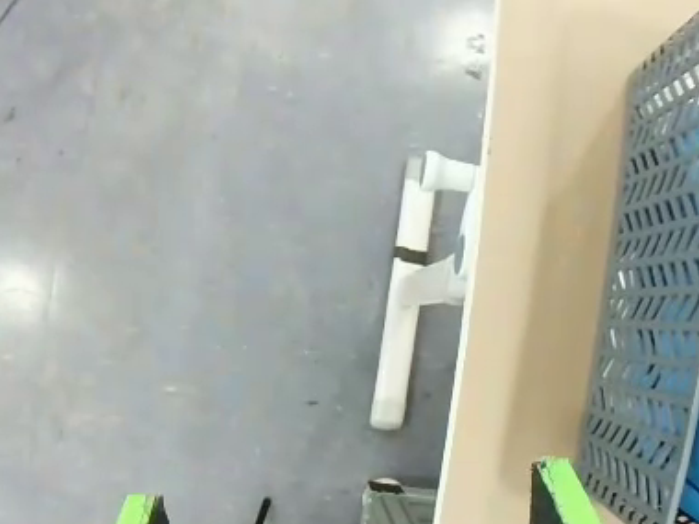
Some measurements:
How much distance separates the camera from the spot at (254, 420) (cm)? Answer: 123.3
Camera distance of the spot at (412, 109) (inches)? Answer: 50.8
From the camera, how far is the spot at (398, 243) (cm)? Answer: 124.1
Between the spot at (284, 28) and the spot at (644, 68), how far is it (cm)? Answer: 102.3
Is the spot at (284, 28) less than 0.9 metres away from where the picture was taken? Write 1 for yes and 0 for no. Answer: 0
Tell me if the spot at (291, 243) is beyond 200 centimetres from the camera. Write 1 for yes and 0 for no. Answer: 0
